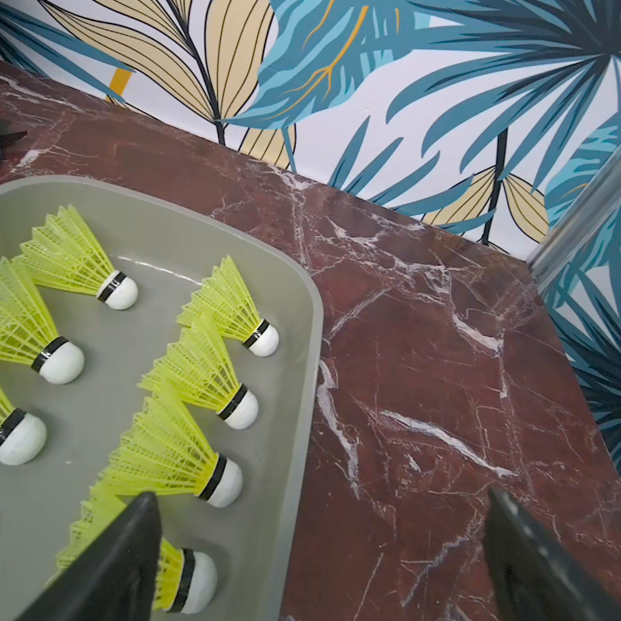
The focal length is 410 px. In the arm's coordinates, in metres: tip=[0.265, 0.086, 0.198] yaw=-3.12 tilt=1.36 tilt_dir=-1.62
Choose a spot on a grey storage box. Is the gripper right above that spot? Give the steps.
Grey storage box: at (303, 423)
Spot straight below the gripper: below the image
Gap right in the image ≈ 0.027 m
Gap up in the image ≈ 0.097 m
Image right, in the arm's axes = (cos(yaw), sin(yaw)) = (cos(-3.12), sin(-3.12)) = (-1.000, -0.022)
Image up, in the arm's axes = (-sin(yaw), cos(yaw)) = (0.022, -1.000)
Move = gap right · image right + gap up · image up = 0.027 · (-1.000, -0.022) + 0.097 · (0.022, -1.000) = (-0.025, -0.098) m
New position = tip + move = (0.265, 0.086) + (-0.025, -0.098) = (0.240, -0.012) m
Distance to move = √((-0.025)² + (-0.098)²) = 0.101 m
Lined up (within 0.02 m)? 0.101 ≥ 0.02, so no
